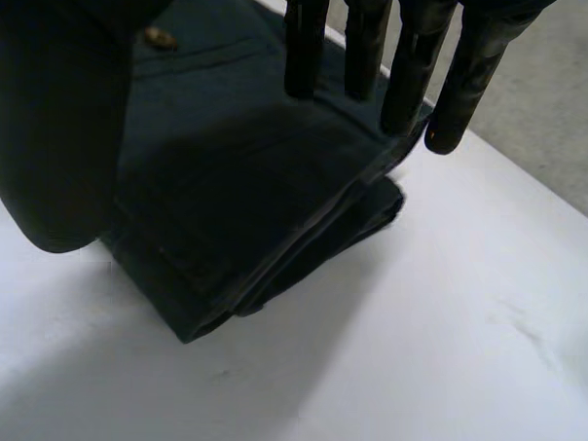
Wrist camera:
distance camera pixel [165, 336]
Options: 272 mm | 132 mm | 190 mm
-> 132 mm
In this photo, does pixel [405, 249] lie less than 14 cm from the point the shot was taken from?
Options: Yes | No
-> No
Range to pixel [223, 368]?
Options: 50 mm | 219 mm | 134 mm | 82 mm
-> 134 mm
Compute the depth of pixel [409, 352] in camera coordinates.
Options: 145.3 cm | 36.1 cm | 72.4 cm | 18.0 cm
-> 18.0 cm
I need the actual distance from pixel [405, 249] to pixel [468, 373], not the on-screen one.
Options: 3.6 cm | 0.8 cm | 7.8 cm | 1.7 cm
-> 7.8 cm
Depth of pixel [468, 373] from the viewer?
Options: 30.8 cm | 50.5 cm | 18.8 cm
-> 18.8 cm
